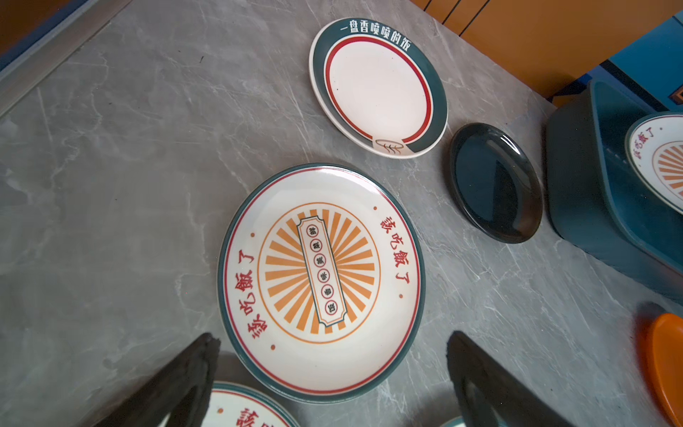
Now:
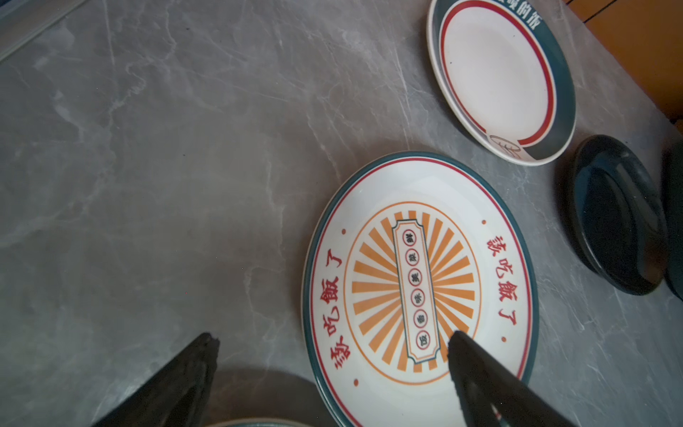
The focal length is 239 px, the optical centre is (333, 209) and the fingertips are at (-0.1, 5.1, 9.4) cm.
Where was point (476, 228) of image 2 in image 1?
[370, 214]
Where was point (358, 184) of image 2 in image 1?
[259, 196]
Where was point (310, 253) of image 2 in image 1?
[221, 254]
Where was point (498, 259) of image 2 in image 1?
[391, 235]
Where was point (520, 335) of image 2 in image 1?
[413, 290]
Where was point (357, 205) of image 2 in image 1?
[263, 213]
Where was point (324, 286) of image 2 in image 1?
[238, 278]
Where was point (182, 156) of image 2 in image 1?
[114, 200]
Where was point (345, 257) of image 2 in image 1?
[257, 254]
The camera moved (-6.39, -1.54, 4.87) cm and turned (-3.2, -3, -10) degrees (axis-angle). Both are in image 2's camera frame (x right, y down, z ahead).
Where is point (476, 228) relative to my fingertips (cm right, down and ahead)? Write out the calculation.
Match in image 1: (370, 214)
Lens distortion: small
With the camera's turn undone = (370, 214) rotated by (3.2, 3, 10) degrees = (383, 208)
Shift in x = 383 - 476 = -93 px
Pixels from centre = 383 - 333 = 50 px
Depth = (focal length * move right - pixels from centre * move ahead) / shift = (239 * (-6.39) - 50 * 4.87) / (-93) = (-1527.21 - 243.5) / (-93) = -1770.71 / (-93) = 19.0 cm
Right of the camera = (x - centre x) * depth / focal length = (476 - 333) * 19.0 / 239 = 11.4 cm
Down from the camera = (y - centre y) * depth / focal length = (228 - 209) * 19.0 / 239 = 1.5 cm
Offset = (right, down, depth) - fingertips = (11.4, 1.5, 19.0) - (-0.1, 5.1, 9.4) = (11.5, -3.6, 9.6) cm
Between the fingers? no
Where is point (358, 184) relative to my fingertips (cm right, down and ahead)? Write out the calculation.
Match in image 1: (259, 196)
Lens distortion: small
With the camera's turn undone = (259, 196) rotated by (3.2, 3, 10) degrees = (277, 171)
Shift in x = 277 - 358 = -81 px
Pixels from centre = 277 - 333 = -56 px
Depth = (focal length * move right - pixels from centre * move ahead) / shift = (239 * (-6.39) - (-56) * 4.87) / (-81) = (-1527.21 - (-272.72)) / (-81) = -1254.49 / (-81) = 15.5 cm
Right of the camera = (x - centre x) * depth / focal length = (358 - 333) * 15.5 / 239 = 1.6 cm
Down from the camera = (y - centre y) * depth / focal length = (184 - 209) * 15.5 / 239 = -1.6 cm
Offset = (right, down, depth) - fingertips = (1.6, -1.6, 15.5) - (-0.1, 5.1, 9.4) = (1.7, -6.7, 6.1) cm
Between the fingers? no
